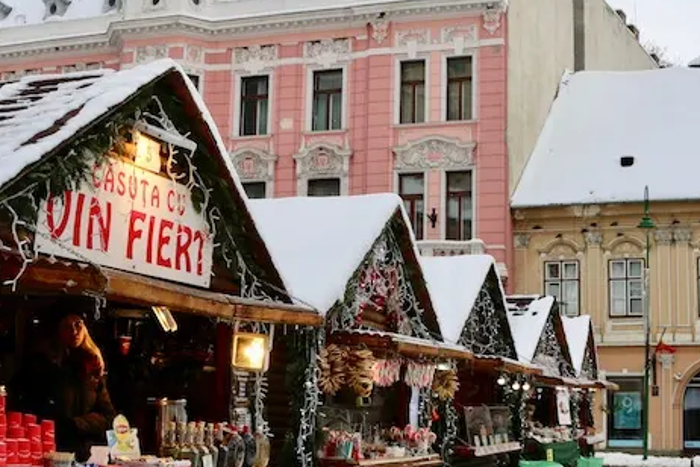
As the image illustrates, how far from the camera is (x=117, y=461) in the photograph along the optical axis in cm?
690

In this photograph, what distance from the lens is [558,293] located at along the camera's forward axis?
34577mm

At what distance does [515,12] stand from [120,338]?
2573 cm

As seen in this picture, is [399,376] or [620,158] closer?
[399,376]

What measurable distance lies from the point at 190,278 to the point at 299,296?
5.09 ft

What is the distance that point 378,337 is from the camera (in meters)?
10.1

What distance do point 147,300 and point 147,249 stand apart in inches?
34.1

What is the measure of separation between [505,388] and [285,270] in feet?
24.1

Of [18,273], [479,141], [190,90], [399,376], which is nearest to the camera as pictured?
[18,273]

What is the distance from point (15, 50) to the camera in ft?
119

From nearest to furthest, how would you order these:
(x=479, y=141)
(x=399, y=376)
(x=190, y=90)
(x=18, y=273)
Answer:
(x=18, y=273)
(x=190, y=90)
(x=399, y=376)
(x=479, y=141)

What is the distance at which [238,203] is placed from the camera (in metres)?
8.34

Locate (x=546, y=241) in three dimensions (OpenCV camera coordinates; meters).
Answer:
(6.21, 0.26, 34.56)

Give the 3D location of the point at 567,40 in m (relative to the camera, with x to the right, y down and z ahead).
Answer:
(8.19, -7.28, 41.28)

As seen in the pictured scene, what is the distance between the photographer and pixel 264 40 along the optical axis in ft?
114

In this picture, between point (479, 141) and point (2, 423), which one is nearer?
point (2, 423)

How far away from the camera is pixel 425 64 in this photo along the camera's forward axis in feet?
110

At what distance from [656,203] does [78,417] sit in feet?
93.3

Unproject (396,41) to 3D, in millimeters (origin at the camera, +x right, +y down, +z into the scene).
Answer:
(1402, -5766, 33298)

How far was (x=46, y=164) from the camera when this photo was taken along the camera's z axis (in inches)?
243

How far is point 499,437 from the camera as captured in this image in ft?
49.8

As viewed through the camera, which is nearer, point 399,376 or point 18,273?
point 18,273

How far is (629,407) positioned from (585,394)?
488 inches
